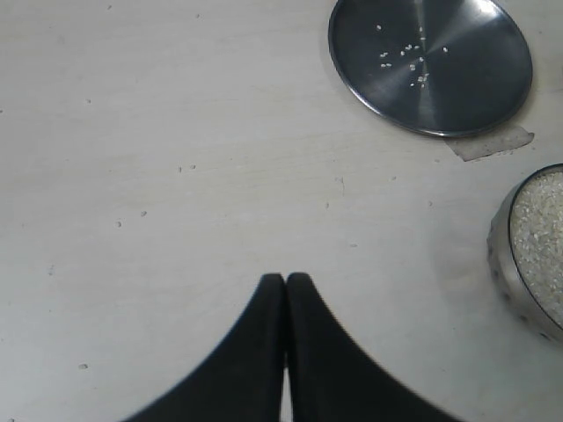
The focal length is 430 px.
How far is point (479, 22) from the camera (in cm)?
46.0
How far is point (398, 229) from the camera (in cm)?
36.4
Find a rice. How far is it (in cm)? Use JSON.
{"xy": [537, 219], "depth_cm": 32.0}
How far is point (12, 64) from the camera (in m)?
0.369
